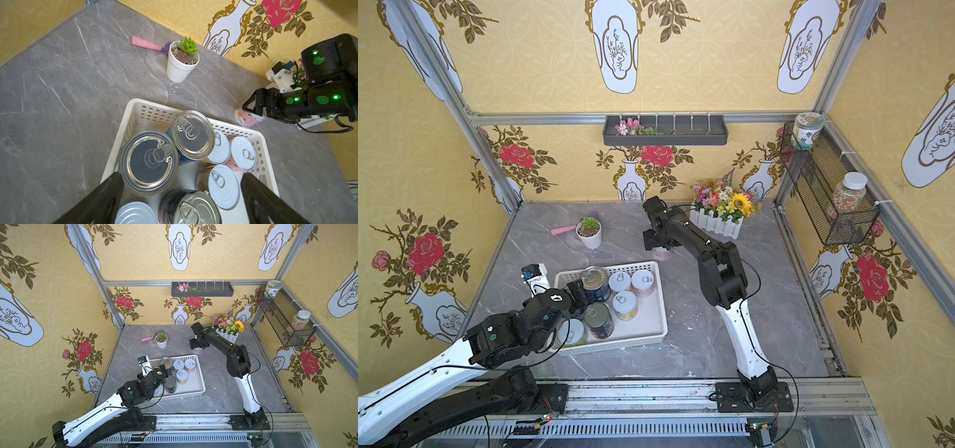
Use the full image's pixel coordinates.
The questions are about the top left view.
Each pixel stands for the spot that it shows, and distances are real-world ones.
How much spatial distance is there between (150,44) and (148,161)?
0.370m

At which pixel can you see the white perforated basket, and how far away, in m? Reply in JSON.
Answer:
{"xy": [155, 114], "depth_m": 0.284}

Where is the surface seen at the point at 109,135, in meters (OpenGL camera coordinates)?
(-0.157, -0.057, -0.280)

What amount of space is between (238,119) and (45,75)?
541 mm

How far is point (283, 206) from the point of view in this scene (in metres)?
0.064

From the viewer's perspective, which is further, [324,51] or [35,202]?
[324,51]

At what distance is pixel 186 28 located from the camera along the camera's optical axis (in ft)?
1.804

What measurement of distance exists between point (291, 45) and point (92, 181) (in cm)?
78.8

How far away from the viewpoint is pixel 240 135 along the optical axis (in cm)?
33.8

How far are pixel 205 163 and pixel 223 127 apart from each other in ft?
0.296

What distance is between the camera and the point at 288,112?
0.287m

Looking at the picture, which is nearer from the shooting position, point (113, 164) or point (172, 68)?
point (113, 164)

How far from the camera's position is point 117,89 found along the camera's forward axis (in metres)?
0.336

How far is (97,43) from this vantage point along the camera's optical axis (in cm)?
37.8

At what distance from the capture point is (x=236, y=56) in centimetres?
60.7

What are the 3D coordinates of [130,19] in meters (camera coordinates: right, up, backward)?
(-0.190, 0.321, -0.479)

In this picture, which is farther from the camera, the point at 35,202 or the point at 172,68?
the point at 172,68

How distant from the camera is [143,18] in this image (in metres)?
0.512
